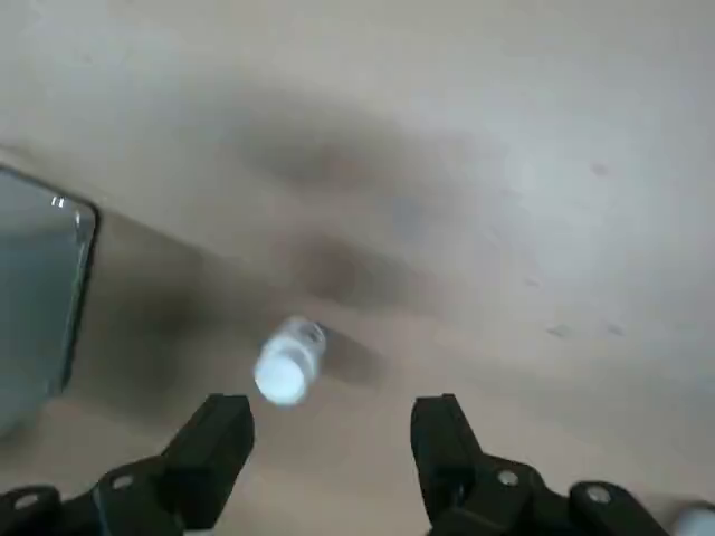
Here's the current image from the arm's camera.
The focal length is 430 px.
which is deeper the bottle at [288, 360] or point [111, 262]
Answer in a sentence.
Answer:
Checking the bottle at [288, 360] against point [111, 262], the farther from the camera turns out to be point [111, 262].
What is the distance between the camera and point [693, 313]? Answer in a sentence.
Answer:
The camera is separated from point [693, 313] by 10.8 inches.
Which lies at the greater depth: point [169, 331] or point [615, 149]? Answer in a sentence.
Answer:
From the camera's viewpoint, the farther of point [169, 331] and point [615, 149] is point [169, 331].
